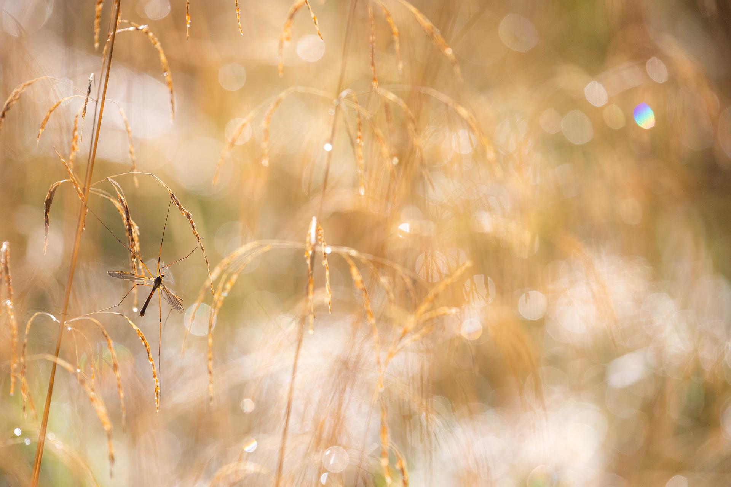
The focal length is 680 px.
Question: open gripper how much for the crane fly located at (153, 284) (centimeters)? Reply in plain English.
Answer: The true width of the crane fly located at (153, 284) is 3.4 cm.

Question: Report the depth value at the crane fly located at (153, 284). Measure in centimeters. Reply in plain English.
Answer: The crane fly located at (153, 284) lies at roughly 20.3 cm from the camera.

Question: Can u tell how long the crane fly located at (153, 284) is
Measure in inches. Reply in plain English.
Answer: End to end, the crane fly located at (153, 284) spans about 2.1 in.

